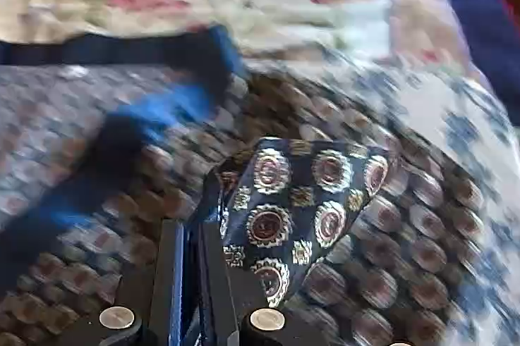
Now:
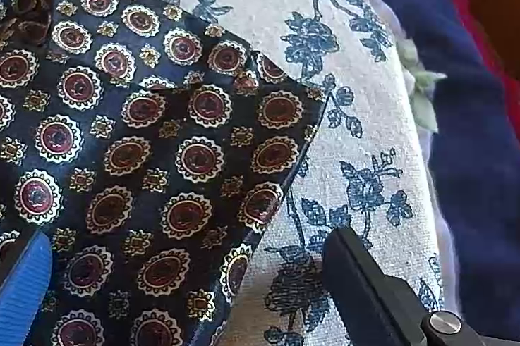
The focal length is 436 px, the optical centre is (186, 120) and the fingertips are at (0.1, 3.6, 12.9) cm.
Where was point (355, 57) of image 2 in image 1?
[491, 144]
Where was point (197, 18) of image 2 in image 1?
[393, 122]
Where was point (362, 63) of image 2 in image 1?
[496, 149]
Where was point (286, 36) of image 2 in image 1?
[446, 131]
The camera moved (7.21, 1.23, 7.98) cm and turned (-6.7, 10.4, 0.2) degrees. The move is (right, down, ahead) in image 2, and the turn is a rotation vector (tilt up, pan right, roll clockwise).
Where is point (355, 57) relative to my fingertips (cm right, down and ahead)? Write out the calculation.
In image 1: (491, 144)
Lens distortion: too large to triangulate
Depth ≈ 16.3 cm
Right of the camera ≈ 6.8 cm
Down from the camera ≈ -2.5 cm
From the fingertips = (right, down, depth) - fingertips = (6.8, -2.5, 16.3) - (0.1, 3.6, 12.9) = (6.7, -6.1, 3.4) cm
Between the fingers? no
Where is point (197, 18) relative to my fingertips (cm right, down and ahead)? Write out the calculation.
In image 1: (393, 122)
Lens distortion: too large to triangulate
Depth ≈ 16.2 cm
Right of the camera = (x - centre x) * depth / focal length = (197 - 186) * 16.2 / 436 = 0.4 cm
Down from the camera = (y - centre y) * depth / focal length = (18 - 120) * 16.2 / 436 = -3.8 cm
From the fingertips = (right, down, depth) - fingertips = (0.4, -3.8, 16.2) - (0.1, 3.6, 12.9) = (0.3, -7.4, 3.3) cm
Between the fingers? no
